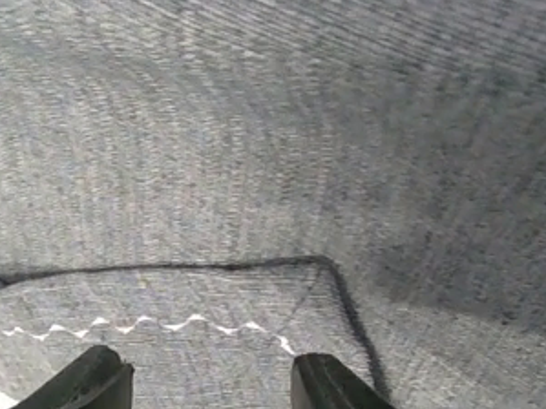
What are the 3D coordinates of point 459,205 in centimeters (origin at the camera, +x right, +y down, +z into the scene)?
(3.4, 0.0, 13.7)

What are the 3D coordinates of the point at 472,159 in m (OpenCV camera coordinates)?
(0.034, -0.008, 0.129)

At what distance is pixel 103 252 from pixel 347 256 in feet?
0.286

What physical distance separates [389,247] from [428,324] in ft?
0.068

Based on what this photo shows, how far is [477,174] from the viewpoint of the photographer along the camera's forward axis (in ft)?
0.428

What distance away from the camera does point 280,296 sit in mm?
176

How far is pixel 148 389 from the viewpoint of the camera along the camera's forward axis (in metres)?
0.240

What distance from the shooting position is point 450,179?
134mm

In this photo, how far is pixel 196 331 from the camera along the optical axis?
8.23 inches

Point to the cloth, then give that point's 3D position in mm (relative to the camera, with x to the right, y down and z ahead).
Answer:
(280, 110), at (1, -18, 142)

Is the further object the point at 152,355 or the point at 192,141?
the point at 152,355

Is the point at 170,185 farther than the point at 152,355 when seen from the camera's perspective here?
No

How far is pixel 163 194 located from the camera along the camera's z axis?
0.183 m

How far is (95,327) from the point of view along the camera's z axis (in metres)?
0.234

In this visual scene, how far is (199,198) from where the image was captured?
0.176 metres

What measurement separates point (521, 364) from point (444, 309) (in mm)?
19

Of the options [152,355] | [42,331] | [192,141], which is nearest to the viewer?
[192,141]

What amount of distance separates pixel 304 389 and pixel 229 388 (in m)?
0.090
